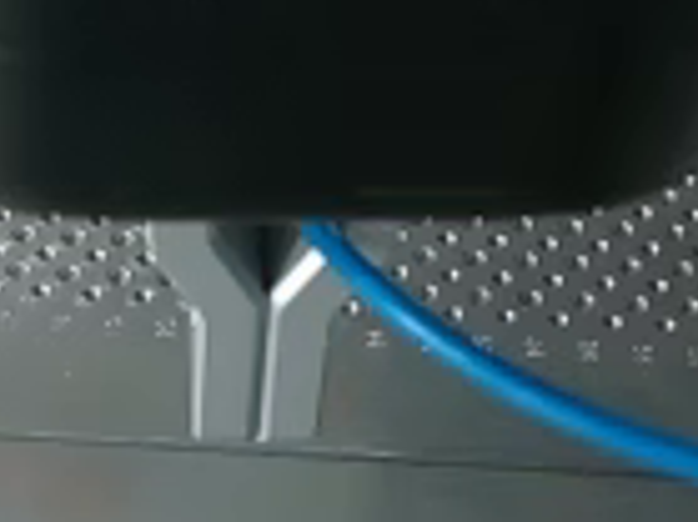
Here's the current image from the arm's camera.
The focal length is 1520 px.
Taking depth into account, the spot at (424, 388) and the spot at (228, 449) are 7.9 centimeters apart.
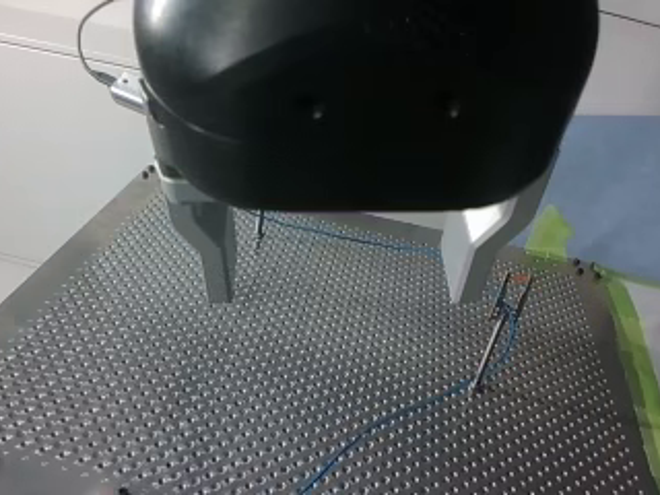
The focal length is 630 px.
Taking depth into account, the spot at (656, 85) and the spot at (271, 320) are 124.1 centimeters apart.
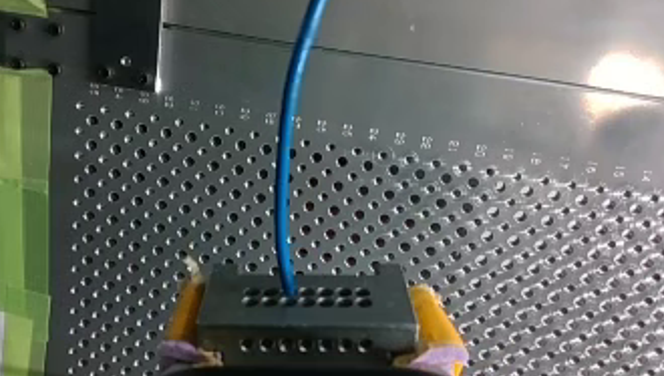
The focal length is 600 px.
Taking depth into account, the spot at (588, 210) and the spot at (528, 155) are 6.2 centimeters apart.
